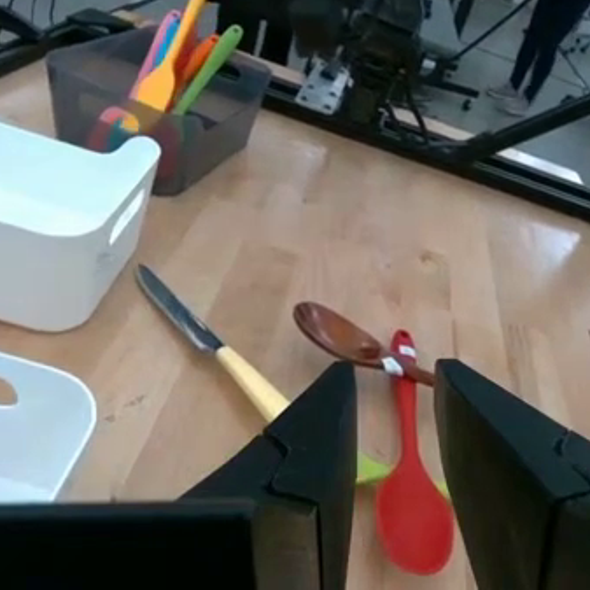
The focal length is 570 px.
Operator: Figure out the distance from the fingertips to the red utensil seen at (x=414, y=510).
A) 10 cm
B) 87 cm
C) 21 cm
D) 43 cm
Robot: C)
